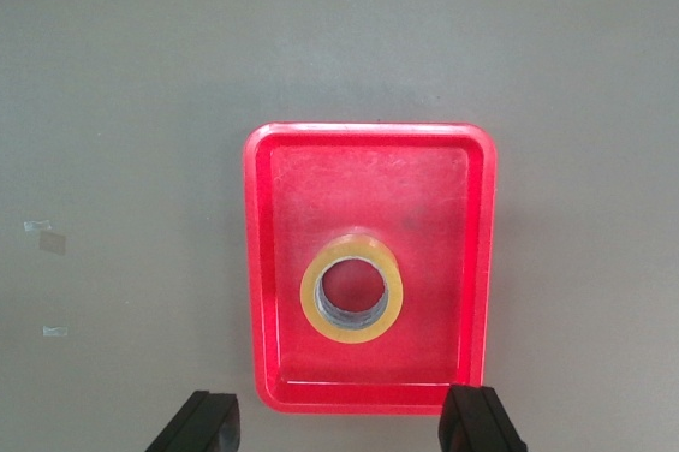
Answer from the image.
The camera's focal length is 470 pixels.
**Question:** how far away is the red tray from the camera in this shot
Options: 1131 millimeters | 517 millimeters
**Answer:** 517 millimeters

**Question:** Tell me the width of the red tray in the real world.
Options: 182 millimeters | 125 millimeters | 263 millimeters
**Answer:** 263 millimeters

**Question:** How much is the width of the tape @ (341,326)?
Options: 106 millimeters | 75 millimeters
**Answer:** 106 millimeters

